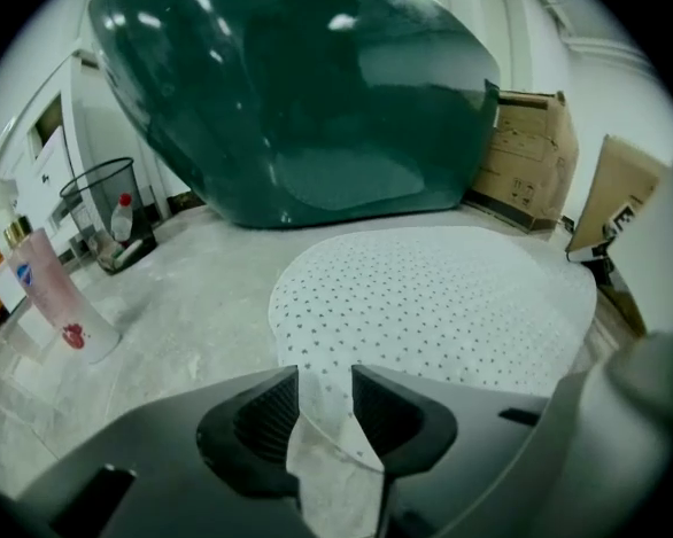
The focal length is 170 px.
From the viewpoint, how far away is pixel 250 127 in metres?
0.213

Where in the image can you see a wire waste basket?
(108, 202)

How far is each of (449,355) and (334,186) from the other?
1.112ft

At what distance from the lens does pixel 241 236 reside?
14.72 inches

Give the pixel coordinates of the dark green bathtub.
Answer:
[301, 100]

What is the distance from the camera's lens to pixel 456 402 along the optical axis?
0.166 feet

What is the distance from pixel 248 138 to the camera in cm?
22.4

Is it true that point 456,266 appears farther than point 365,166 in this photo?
No

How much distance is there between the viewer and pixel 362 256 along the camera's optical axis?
30.1cm

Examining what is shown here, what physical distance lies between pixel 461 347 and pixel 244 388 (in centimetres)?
20.7

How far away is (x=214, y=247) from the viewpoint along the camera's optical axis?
1.117ft

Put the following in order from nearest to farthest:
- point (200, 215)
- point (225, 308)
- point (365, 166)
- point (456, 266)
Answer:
point (225, 308)
point (456, 266)
point (365, 166)
point (200, 215)

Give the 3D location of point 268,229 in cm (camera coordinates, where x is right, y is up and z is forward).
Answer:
(-16.4, 9.6, 39.6)

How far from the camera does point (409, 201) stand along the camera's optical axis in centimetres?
44.2

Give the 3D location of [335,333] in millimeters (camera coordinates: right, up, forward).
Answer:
(0, -69, 178)

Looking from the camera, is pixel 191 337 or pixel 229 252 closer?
pixel 191 337

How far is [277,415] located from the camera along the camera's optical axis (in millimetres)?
78

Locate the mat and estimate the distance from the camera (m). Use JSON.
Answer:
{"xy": [329, 426], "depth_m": 0.106}

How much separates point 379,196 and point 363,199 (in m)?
0.044

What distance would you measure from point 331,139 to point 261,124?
12.1 centimetres
